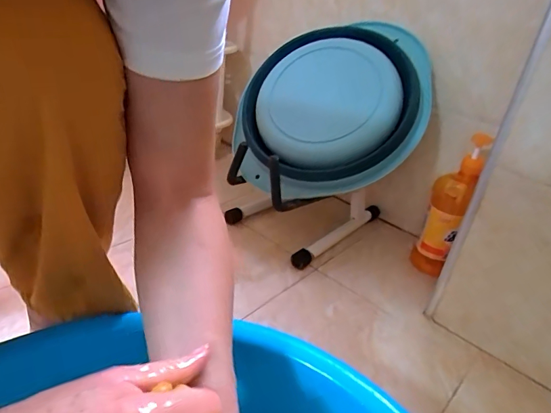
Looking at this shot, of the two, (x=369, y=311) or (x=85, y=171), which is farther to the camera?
(x=369, y=311)

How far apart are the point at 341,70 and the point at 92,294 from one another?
609 millimetres

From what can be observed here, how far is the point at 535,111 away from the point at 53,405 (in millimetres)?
567

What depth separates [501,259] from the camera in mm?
588

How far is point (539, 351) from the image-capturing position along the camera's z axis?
0.583m

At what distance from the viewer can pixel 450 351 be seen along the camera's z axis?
622 millimetres

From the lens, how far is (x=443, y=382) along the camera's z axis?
0.567m

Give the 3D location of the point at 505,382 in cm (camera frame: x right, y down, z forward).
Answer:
(33.6, 25.6, 58.6)

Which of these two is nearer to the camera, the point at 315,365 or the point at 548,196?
the point at 315,365

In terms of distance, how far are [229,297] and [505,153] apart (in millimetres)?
434

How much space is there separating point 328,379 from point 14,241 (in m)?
0.292

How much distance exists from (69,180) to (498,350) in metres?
0.647

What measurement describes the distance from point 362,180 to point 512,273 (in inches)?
10.44

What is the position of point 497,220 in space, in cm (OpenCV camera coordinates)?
(31.0, 1.9, 55.9)

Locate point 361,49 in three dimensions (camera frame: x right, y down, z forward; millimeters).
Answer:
(166, -303, 775)

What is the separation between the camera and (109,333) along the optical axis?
1.208ft

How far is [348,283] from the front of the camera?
75.0 centimetres

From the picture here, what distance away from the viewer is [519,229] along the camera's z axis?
549 millimetres

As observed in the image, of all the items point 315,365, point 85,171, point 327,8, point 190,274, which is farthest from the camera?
point 327,8

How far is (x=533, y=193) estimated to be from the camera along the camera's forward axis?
0.517 metres

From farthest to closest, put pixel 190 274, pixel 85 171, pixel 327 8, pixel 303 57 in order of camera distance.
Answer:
pixel 327 8
pixel 303 57
pixel 190 274
pixel 85 171

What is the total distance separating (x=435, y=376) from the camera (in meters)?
0.575

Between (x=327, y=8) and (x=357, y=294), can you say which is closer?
(x=357, y=294)
